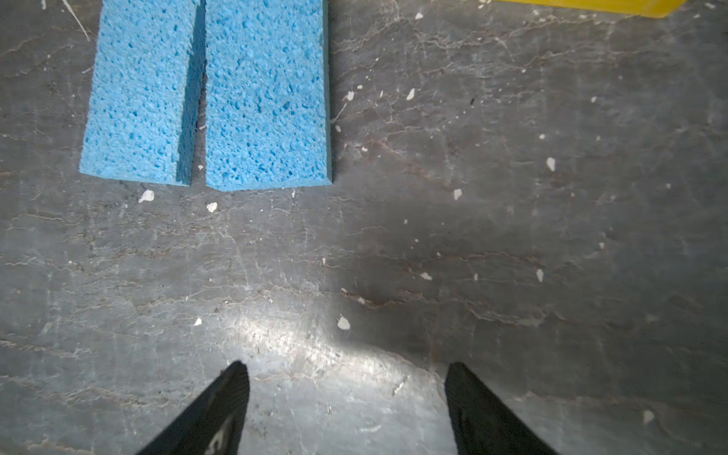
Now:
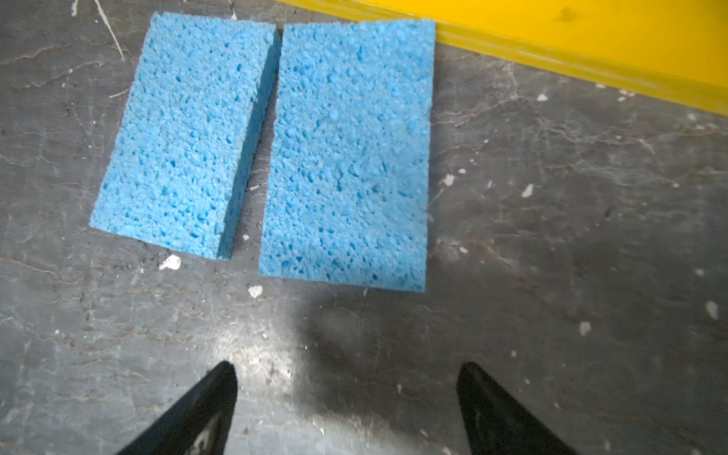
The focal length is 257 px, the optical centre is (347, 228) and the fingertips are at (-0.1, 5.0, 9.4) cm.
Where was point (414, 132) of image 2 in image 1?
[311, 57]
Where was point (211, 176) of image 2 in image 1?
[164, 118]
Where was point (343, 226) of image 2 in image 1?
[264, 139]
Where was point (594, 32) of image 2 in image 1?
out of view
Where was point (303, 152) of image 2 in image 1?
[230, 87]
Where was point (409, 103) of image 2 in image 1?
[305, 34]
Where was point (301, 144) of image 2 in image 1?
[228, 81]
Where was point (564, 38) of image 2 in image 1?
out of view
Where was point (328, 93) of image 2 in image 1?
[244, 36]
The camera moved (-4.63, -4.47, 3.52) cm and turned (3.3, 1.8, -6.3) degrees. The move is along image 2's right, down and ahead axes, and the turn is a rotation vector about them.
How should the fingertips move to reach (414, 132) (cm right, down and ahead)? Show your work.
Match in image 1: (311, 57)
Lens distortion: small
Without the rotation = (311, 57) rotated by (-3.3, -1.8, 6.3) degrees = (322, 74)
Shift in x = 322 − 414 = -92 px
Pixels from centre = 322 − 347 = -25 px
Depth = (focal length × move right − pixels from centre × move ahead) ÷ shift = (257 × (-4.63) − (-25) × 3.52) ÷ (-92) = (-1189.91 − (-88)) ÷ (-92) = -1101.91 ÷ (-92) = 12.0 cm
Right of the camera ≈ 3.2 cm
Down from the camera ≈ -4.2 cm
From the fingertips = (right, down, depth) − fingertips = (3.2, -4.2, 12.0) − (-0.1, 5.0, 9.4) = (3.3, -9.2, 2.6) cm
Between the fingers? no
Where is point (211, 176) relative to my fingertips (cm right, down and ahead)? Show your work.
Match in image 1: (164, 118)
Lens distortion: small, but non-square pixels can throw off triangulation
Estimated depth ≈ 12.9 cm
Right of the camera ≈ -6.8 cm
Down from the camera ≈ -2.4 cm
From the fingertips = (right, down, depth) − fingertips = (-6.8, -2.4, 12.9) − (-0.1, 5.0, 9.4) = (-6.7, -7.4, 3.5) cm
Between the fingers? no
